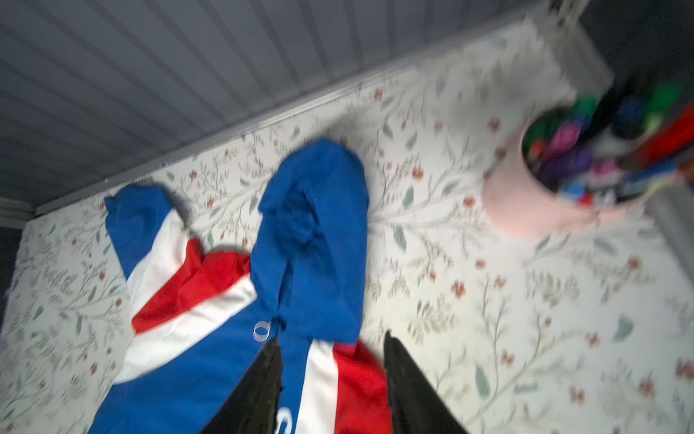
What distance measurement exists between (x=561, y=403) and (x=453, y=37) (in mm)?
462

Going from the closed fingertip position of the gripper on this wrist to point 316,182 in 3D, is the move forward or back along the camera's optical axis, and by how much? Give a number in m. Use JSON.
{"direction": "forward", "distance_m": 0.222}

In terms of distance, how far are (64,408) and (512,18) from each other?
93.6cm

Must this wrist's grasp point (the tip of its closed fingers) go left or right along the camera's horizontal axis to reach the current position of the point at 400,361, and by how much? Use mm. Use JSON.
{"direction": "right", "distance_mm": 20}

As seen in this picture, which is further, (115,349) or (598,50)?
(115,349)

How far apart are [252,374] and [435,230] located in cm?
30.1

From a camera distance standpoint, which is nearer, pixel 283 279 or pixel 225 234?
pixel 283 279

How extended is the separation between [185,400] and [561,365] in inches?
18.65

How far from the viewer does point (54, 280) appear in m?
0.504

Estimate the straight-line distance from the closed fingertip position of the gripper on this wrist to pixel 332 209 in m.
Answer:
0.213

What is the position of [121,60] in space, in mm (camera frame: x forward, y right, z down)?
(338, -301, -198)

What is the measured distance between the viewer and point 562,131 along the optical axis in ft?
0.612

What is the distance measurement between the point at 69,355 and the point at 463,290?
26.58 inches

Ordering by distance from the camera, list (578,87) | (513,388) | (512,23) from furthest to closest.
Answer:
(512,23), (578,87), (513,388)

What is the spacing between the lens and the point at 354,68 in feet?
1.330

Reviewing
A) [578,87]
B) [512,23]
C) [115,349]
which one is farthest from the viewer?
[115,349]

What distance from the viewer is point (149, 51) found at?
0.331m

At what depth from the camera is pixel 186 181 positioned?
18.91 inches

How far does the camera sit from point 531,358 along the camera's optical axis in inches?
10.47

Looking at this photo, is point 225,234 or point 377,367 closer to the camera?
point 377,367

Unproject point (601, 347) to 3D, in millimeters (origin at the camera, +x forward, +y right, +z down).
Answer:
(253, 276, 130)

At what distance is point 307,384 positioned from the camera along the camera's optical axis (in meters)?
0.321

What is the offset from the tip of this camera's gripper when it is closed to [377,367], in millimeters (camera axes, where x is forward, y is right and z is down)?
(209, 50, 129)

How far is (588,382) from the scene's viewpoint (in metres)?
0.249

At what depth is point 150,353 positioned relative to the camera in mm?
379

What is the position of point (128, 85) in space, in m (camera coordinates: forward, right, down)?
(0.372, -0.320, -0.183)

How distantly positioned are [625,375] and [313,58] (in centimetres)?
51.5
